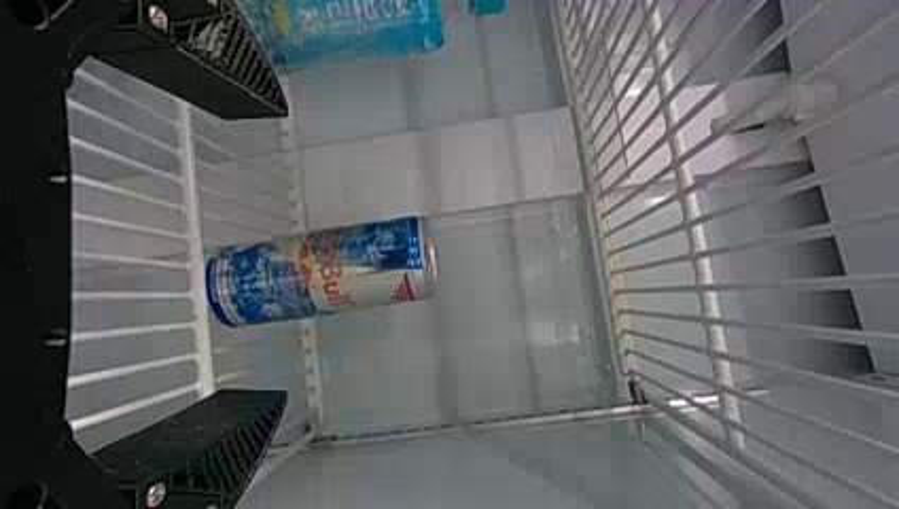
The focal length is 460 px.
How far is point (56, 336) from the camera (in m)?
0.08
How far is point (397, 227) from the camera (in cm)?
27.0
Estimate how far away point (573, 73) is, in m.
0.42
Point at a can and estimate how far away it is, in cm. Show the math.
Location: (336, 270)
Edges: (209, 292), (435, 254)
Span in pixels = sqrt((435 - 209)^2 + (292 - 254)^2) = 229 px
True span ≈ 13.5 cm
Depth = focal length * true span / span in pixels = 460 * 13.5 / 229 = 27.1 cm
